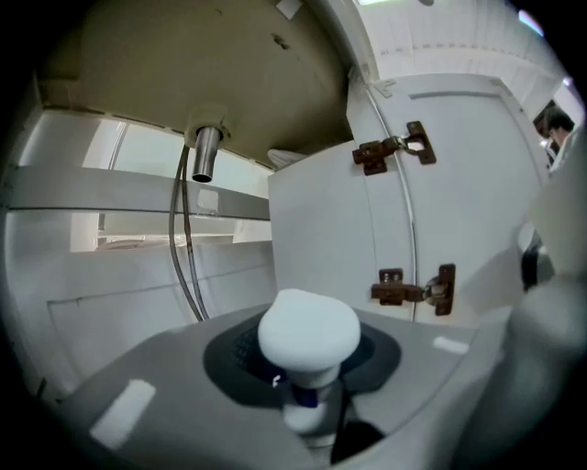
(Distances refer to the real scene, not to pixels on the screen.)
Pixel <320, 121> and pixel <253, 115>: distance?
0.130 meters
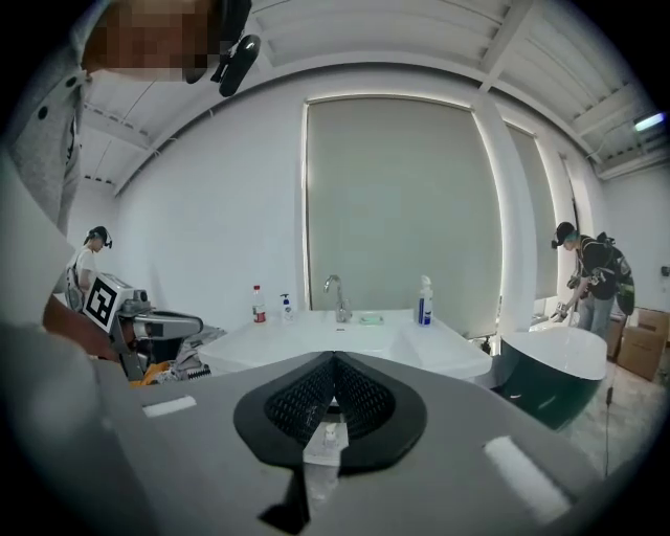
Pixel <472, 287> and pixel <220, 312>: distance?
1.878 meters
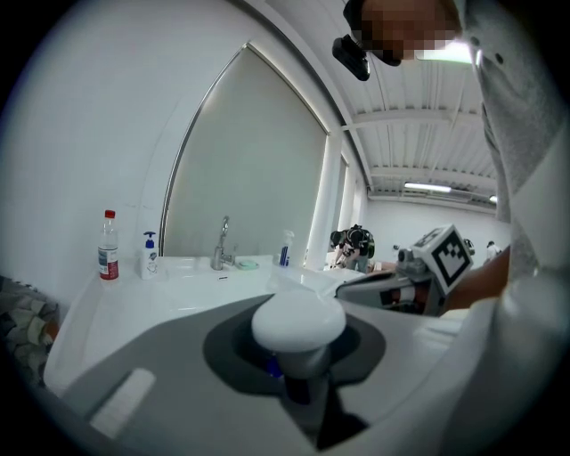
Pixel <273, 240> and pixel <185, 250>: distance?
0.738 meters
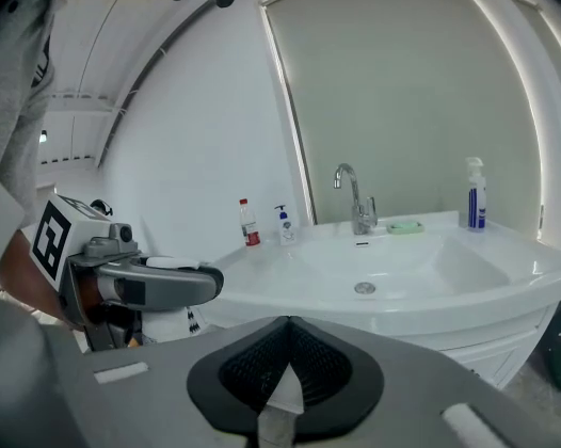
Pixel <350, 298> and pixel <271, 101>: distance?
0.888 meters
